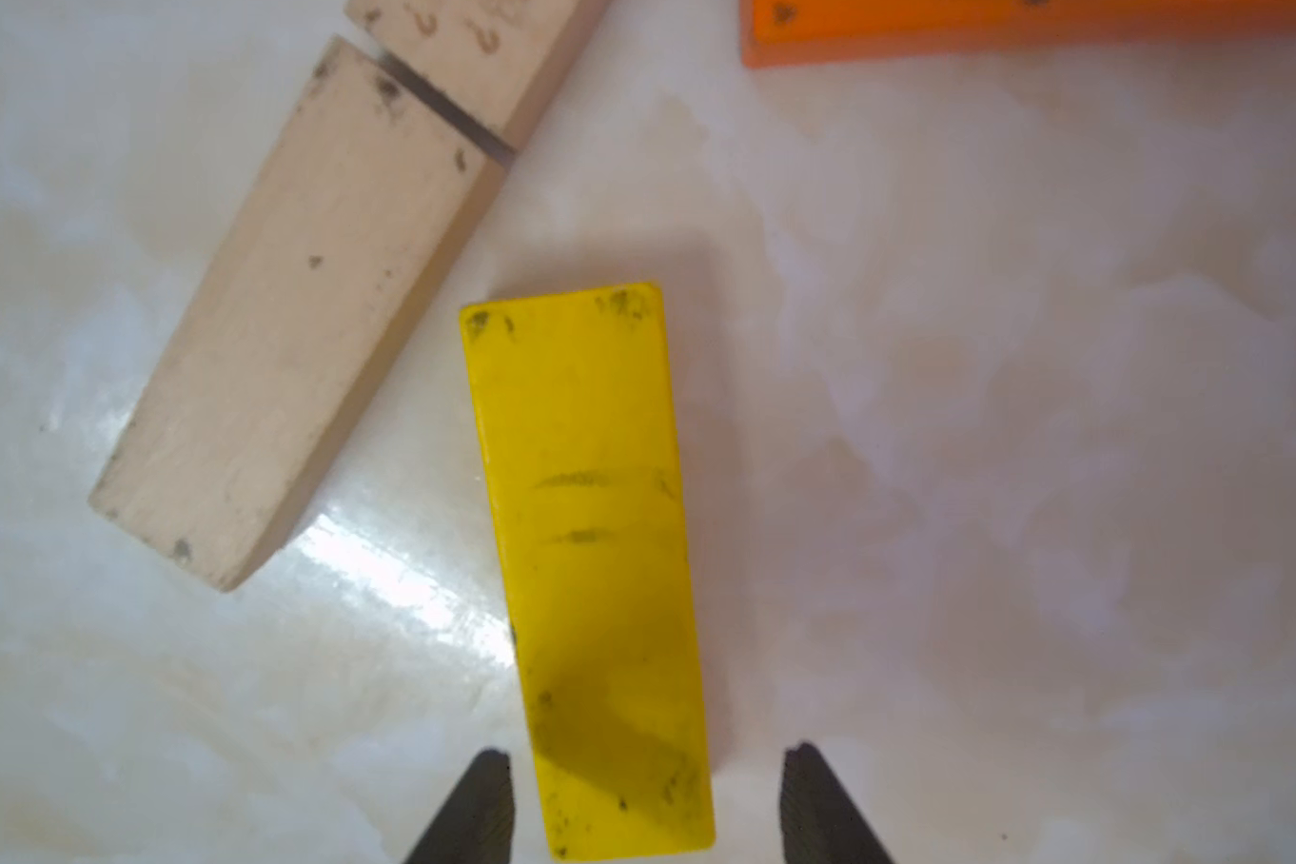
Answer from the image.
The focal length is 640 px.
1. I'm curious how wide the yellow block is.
approx. 27 mm
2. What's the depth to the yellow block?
approx. 92 mm
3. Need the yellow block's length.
approx. 83 mm
